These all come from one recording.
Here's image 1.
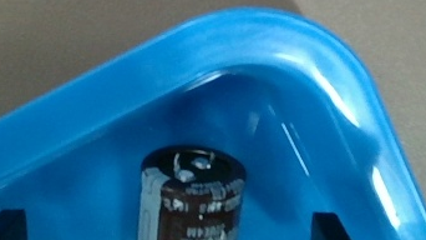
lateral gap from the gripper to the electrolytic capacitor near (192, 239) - 0.9 cm to the right
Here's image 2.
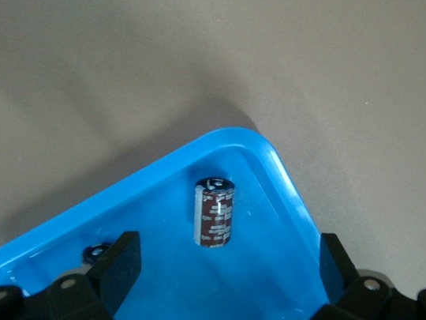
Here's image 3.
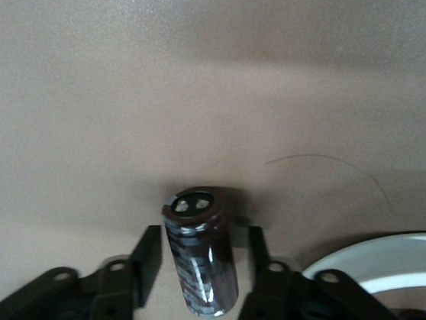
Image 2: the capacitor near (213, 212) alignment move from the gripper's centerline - 1.5 cm to the left and 0.1 cm up
